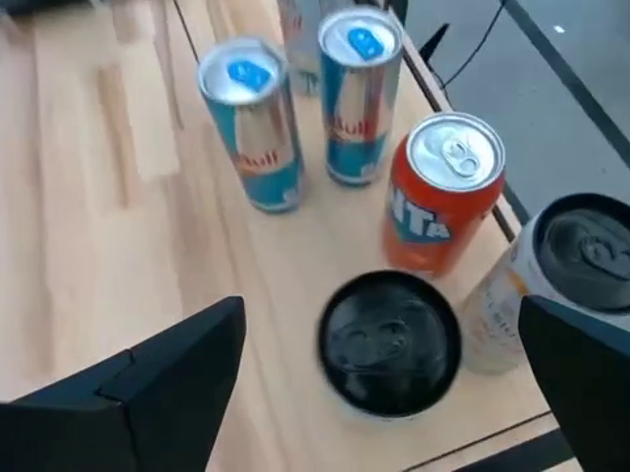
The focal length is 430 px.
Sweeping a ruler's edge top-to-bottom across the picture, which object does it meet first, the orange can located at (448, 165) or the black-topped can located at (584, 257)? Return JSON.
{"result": "the orange can"}
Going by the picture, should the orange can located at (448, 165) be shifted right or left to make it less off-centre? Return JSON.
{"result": "left"}
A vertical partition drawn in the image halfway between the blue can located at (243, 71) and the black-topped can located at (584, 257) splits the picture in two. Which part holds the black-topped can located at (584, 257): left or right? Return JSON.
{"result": "right"}
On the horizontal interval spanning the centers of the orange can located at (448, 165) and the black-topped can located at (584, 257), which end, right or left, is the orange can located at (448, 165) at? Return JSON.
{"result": "left"}
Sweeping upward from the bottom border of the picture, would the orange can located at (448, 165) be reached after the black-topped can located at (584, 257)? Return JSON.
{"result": "yes"}
